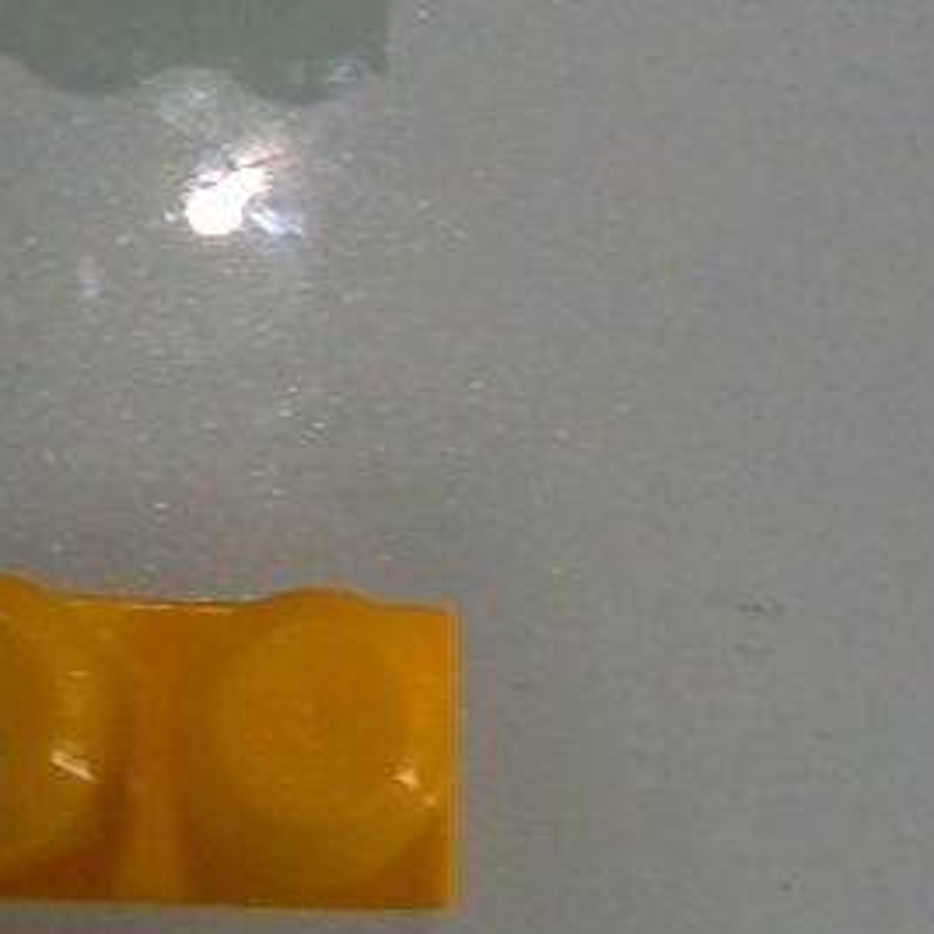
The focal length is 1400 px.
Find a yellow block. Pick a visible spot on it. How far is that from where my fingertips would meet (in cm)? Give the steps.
Where the fingertips would meet: at (509, 651), depth ≈ 10.2 cm
Yellow block: at (159, 743), depth ≈ 13.4 cm
Ahead = object depth − fingertip depth = 13.4 − 10.2 = 3.2 cm
Right of the fingertips ≈ -3.1 cm
Down from the fingertips ≈ 1.6 cm
Distance = √(ahead² + right² + down²) = √(3.2² + (-3.1)² + 1.6²) = 4.7 cm
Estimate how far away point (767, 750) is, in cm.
19.3
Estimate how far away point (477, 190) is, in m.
0.22
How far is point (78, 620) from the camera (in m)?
0.13
